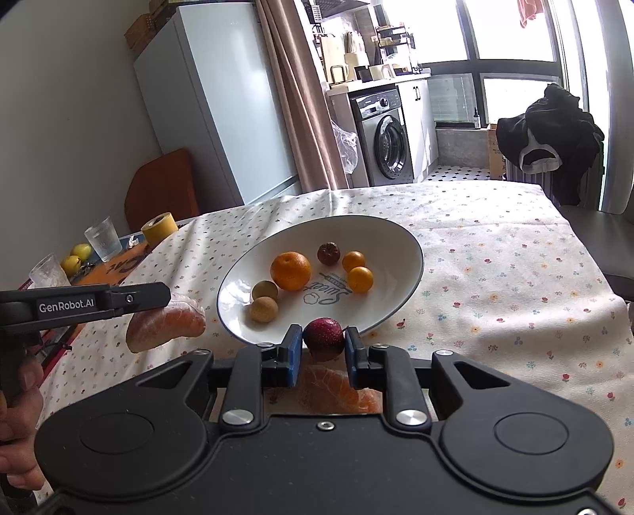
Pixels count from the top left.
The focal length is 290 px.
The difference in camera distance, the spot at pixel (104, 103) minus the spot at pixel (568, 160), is 20.6 centimeters.
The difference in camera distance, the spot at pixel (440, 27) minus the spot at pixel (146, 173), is 75.7 centimeters.
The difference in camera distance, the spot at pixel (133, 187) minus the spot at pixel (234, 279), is 84.8 centimeters.
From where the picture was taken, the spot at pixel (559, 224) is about 29.8 centimeters away.
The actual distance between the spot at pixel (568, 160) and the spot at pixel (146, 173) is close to 176.3 centimeters.
